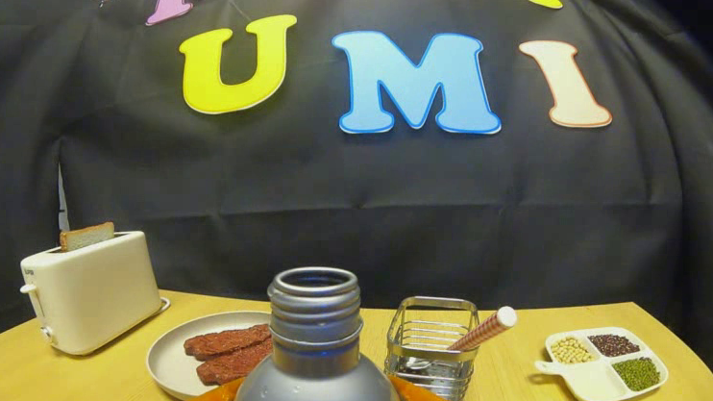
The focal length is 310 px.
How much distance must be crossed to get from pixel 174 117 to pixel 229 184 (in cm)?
26.1

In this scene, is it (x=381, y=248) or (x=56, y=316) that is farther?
(x=381, y=248)

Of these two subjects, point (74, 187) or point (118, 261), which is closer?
point (118, 261)

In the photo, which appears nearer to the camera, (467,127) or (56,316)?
(56,316)

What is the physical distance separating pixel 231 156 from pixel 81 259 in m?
0.388

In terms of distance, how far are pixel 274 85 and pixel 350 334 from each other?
65.0 cm

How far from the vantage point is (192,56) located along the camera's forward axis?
0.654 m

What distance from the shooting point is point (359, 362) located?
0.094m

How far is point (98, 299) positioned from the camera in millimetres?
315

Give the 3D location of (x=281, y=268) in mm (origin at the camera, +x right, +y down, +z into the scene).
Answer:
(-150, 153, 600)

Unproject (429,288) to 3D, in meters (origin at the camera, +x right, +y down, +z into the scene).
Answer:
(0.141, 0.186, 0.566)

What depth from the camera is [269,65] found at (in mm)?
622

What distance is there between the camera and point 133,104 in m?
0.671

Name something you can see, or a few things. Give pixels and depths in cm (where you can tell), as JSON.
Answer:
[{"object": "round pale plate", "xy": [172, 362], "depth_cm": 26.8}, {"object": "small clear square holder", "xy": [430, 343]}, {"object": "big light wooden table", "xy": [63, 383]}, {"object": "cream toaster", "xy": [91, 291], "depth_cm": 30.8}]

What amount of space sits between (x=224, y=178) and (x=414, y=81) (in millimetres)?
448

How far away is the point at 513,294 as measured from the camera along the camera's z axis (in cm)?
54.4

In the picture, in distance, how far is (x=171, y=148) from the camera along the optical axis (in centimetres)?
64.5

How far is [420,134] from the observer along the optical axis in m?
0.579
